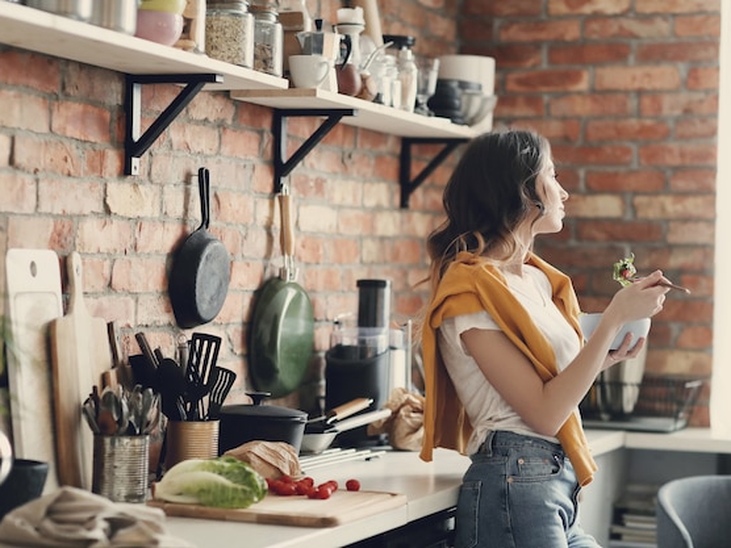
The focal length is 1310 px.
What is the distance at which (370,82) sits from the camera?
10.4ft

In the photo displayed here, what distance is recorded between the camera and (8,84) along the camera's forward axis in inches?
91.8

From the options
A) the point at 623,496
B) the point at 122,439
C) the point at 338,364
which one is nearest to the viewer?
the point at 122,439

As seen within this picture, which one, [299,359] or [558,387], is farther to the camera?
[299,359]

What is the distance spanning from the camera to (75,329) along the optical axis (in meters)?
2.39

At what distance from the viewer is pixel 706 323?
3.97 m

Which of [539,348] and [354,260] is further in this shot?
[354,260]

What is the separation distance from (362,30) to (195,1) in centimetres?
79

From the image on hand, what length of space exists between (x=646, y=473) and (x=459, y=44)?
148 cm

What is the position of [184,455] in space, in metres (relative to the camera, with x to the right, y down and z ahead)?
(-0.35, 0.35, 2.54)

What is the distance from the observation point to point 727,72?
3.94 meters

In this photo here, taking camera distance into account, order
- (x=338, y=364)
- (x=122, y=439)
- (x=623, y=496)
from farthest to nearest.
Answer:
(x=623, y=496), (x=338, y=364), (x=122, y=439)

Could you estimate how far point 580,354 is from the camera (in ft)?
8.33

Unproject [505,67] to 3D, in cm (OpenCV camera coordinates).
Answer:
(45, -66, 420)

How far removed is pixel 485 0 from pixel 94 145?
6.57 ft

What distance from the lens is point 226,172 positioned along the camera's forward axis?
2993 millimetres

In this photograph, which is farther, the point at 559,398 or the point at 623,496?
the point at 623,496

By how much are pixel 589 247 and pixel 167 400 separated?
6.21 ft

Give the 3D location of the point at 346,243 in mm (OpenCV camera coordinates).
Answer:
(-52, -82, 3565)

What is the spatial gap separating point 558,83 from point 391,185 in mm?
700

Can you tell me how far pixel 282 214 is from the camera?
3.16m

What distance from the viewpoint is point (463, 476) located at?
2772 millimetres

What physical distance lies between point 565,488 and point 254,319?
0.89 m
